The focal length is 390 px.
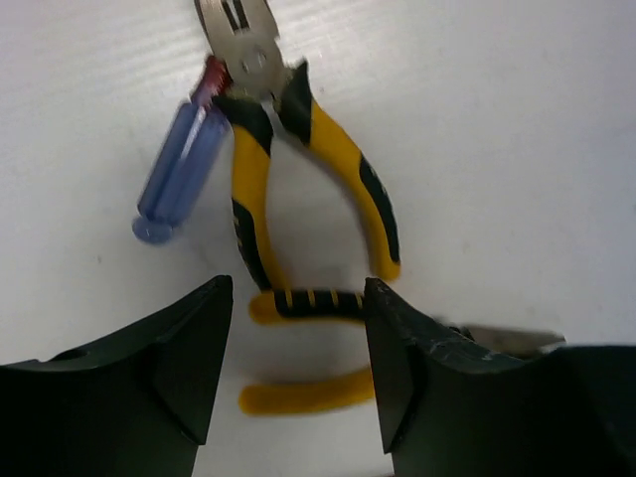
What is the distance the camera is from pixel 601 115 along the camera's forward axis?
0.17m

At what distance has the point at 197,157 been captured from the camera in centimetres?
14.3

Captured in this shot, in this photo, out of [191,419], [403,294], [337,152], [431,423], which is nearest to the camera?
[431,423]

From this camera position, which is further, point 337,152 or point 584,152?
point 584,152

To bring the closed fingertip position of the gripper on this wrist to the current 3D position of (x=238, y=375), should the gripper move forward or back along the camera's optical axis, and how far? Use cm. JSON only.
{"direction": "forward", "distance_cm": 3.7}

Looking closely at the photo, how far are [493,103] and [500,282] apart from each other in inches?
3.29

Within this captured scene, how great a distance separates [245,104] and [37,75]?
0.257 feet

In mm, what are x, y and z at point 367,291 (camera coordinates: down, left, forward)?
(18, -20, 140)

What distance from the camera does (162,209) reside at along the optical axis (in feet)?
0.48

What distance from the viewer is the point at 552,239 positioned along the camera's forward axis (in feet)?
0.61

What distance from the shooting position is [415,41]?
152mm

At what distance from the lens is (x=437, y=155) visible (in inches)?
6.55

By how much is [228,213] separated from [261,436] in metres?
0.12

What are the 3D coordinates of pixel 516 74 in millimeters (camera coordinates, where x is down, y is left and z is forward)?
(-70, -85, 160)

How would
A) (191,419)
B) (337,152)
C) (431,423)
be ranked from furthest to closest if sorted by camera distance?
(337,152)
(191,419)
(431,423)

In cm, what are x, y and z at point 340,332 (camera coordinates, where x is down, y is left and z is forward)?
(4.3, -1.4, 18.6)

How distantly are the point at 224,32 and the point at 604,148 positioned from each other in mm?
171

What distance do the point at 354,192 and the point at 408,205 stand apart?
0.03 meters

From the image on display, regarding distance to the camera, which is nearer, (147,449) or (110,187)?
(147,449)

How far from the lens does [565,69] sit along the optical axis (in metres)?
0.16

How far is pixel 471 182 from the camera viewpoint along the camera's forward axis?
17.2cm

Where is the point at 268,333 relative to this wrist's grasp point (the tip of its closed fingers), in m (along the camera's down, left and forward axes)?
(0.026, 0.014, 0.032)

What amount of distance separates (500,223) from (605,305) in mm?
81

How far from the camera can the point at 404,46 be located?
0.15 meters

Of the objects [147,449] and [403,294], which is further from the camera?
[403,294]

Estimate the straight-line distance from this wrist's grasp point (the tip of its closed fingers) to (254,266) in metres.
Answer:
0.02

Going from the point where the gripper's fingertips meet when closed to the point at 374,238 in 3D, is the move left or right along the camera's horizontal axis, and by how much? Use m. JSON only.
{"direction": "right", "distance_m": 0.032}
